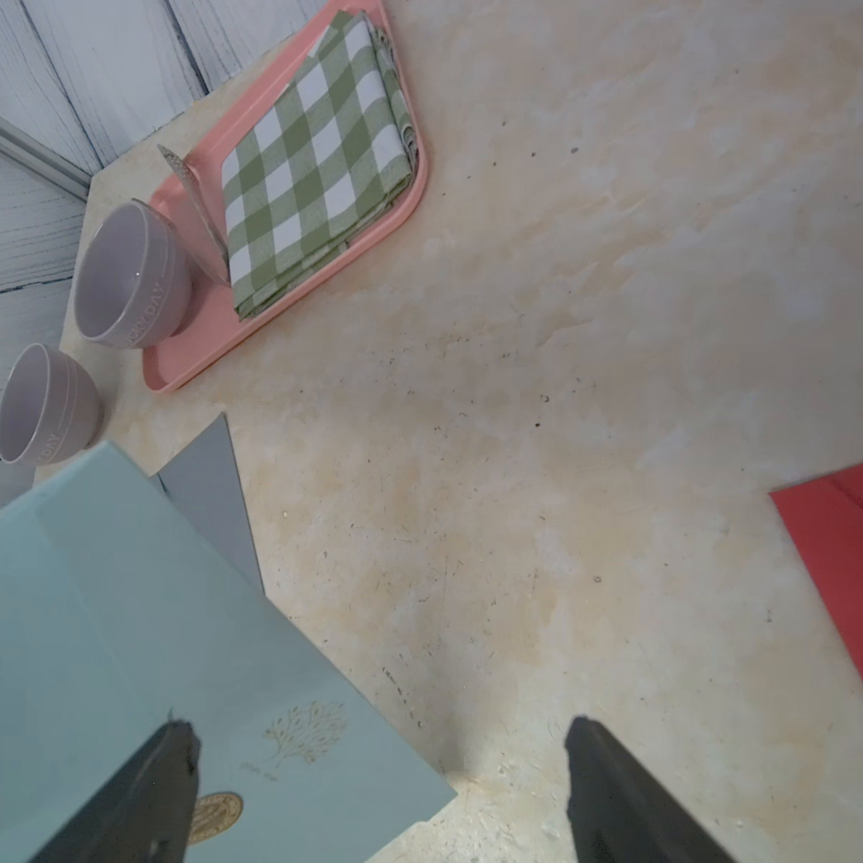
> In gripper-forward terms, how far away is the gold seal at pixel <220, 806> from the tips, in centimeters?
2.1 centimeters
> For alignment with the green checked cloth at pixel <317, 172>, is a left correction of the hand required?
yep
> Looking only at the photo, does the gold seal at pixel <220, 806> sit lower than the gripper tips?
yep
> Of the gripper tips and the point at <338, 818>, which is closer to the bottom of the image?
the point at <338, 818>
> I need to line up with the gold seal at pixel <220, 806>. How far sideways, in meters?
left 0.048 meters
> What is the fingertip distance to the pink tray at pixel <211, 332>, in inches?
14.7 inches
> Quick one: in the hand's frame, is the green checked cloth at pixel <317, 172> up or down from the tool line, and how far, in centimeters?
up 10.1 centimeters
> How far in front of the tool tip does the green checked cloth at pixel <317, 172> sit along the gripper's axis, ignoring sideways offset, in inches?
13.2 inches
